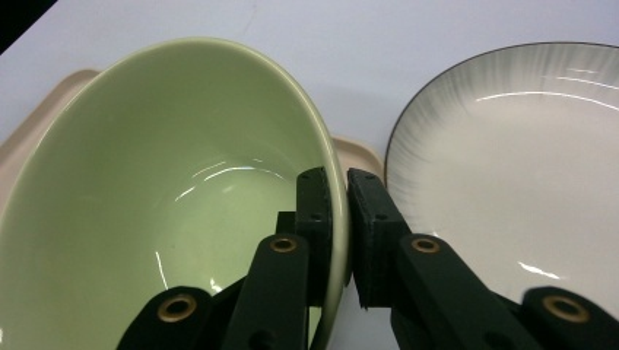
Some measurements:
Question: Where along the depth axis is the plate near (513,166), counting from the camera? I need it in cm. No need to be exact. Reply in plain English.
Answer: Somewhere near 19cm.

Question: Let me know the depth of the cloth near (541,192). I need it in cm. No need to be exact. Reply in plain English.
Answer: I can't see the cloth here.

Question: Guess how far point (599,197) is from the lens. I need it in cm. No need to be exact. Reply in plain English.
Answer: The depth is 17cm.

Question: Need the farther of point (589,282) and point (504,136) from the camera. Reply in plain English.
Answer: Point (504,136), I'd say.

